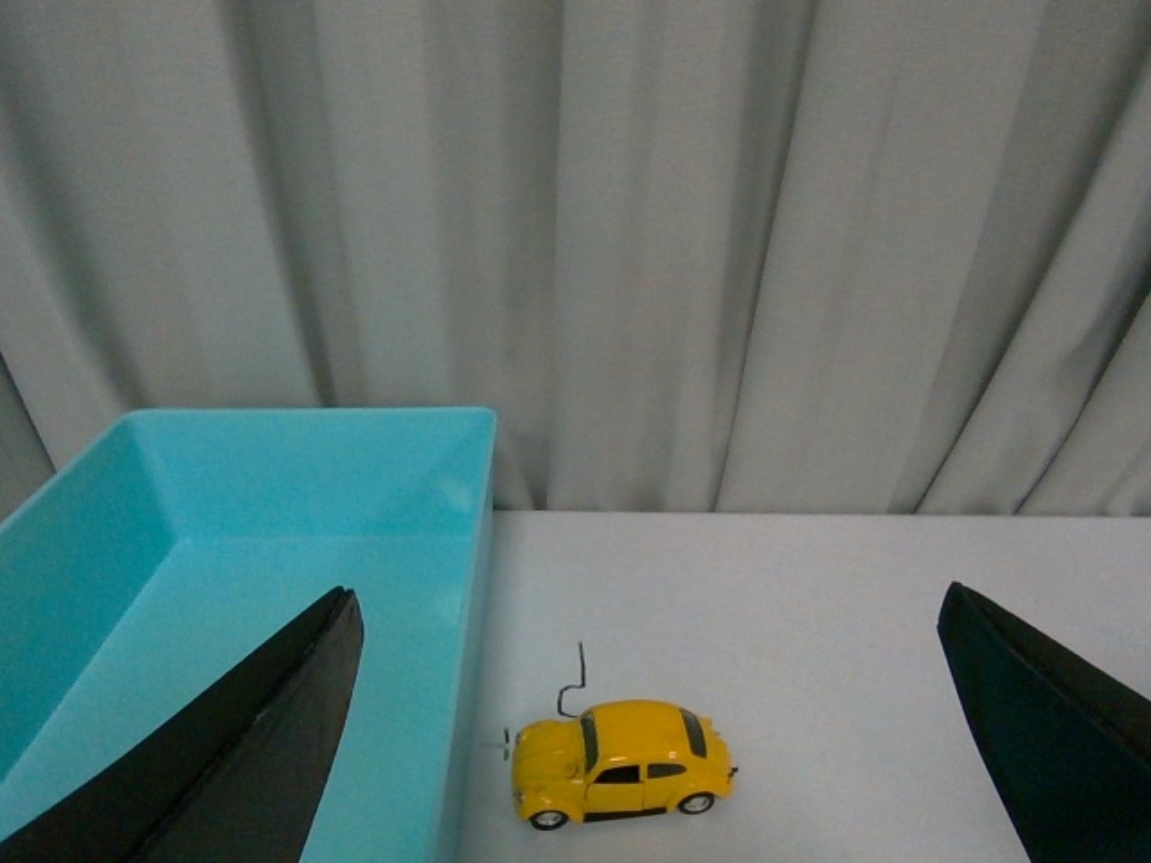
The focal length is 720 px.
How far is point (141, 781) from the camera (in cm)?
6.4
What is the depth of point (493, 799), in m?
0.352
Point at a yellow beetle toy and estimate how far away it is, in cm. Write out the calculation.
Location: (623, 763)
Endpoints: (513, 771), (729, 750)
Size in pixels = √((729 − 513)² + (771 − 750)²) = 217 px
Real size ≈ 10.6 cm
Depth = focal length × real size / size in pixels = 720 × 10.6 / 217 = 35.2 cm
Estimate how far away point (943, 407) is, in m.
0.502
